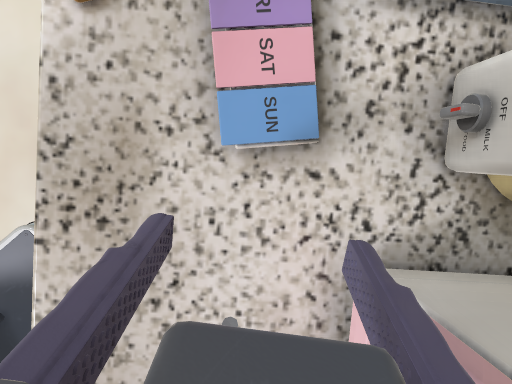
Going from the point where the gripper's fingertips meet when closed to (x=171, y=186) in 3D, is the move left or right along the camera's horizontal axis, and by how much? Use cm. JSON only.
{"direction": "left", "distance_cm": 6.6}

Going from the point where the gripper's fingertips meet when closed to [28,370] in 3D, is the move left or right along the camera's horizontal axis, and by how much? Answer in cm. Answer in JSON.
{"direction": "left", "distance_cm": 4.9}

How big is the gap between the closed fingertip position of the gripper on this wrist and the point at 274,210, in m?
0.114

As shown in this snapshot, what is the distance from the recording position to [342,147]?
0.917ft

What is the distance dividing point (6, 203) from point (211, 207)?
43.74 inches

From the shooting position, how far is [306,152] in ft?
0.911

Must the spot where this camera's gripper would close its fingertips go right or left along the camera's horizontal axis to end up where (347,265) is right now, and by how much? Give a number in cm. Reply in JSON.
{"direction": "right", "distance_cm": 4.0}

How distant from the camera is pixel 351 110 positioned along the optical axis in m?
0.277

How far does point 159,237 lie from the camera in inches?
5.57

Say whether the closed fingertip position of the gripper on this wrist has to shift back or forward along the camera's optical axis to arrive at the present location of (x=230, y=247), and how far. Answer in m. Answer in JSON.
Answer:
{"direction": "forward", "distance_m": 0.113}

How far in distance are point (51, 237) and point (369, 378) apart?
281 mm

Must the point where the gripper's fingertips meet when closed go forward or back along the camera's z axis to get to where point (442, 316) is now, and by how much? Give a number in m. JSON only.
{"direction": "forward", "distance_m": 0.026}

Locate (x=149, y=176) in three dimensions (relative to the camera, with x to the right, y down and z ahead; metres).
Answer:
(-0.081, -0.012, 0.269)

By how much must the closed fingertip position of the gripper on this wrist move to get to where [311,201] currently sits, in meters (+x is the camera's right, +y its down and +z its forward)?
(0.042, -0.017, 0.115)

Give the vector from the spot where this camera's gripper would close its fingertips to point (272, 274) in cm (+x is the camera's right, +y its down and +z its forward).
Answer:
(1.2, 4.2, 11.8)

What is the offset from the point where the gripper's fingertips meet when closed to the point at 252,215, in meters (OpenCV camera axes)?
(-0.004, -0.006, 0.112)

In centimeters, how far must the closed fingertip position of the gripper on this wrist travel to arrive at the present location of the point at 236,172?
11.6

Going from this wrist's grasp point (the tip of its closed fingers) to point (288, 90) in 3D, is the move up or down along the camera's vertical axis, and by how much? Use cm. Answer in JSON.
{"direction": "up", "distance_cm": 9.4}

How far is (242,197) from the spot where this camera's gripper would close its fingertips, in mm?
112

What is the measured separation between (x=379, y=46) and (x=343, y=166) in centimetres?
9.6
